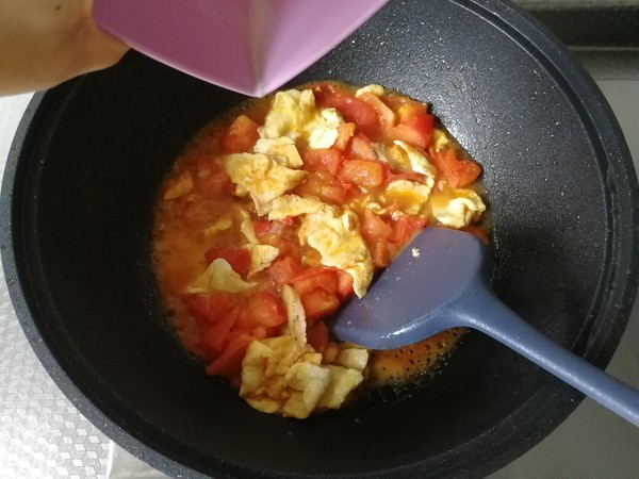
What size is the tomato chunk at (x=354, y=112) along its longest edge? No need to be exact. About 4cm
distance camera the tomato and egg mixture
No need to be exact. About 50cm
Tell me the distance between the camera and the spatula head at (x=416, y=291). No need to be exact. About 46cm
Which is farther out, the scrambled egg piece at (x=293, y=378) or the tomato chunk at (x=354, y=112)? The tomato chunk
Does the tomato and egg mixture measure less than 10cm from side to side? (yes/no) No
